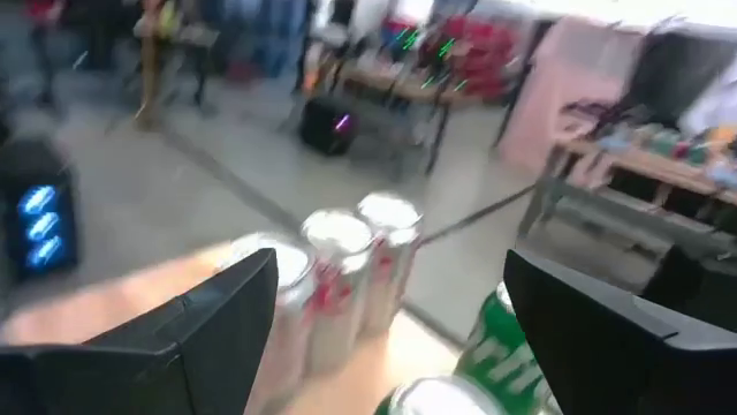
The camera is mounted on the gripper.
Going by the photo, to move the green can at pixel column 498, row 363 to where the placed can at pixel column 280, row 375 is, would you go right or left? -> Left.
Should the gripper go up or down in the frame to approach the green can at pixel column 498, row 363? -> Down.
Which way in the image should the gripper move, vertically, to back off from the placed can at pixel column 280, row 375? Reply with up or down. -> Up.
